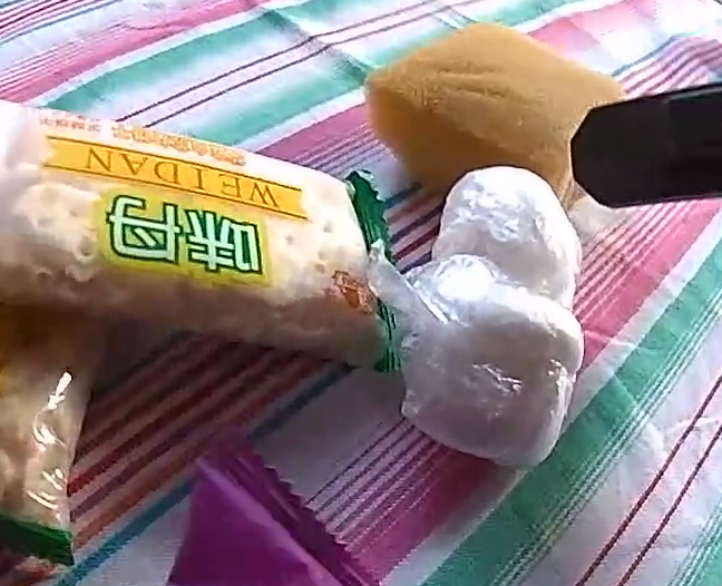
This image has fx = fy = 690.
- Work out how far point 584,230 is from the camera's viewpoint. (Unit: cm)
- It's about 20.6 cm away.
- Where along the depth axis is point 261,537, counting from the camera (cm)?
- Estimated at 9.7 cm.
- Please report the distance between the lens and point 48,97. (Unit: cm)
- Roughly 20.2 cm.
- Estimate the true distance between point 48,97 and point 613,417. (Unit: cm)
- 19.4 cm
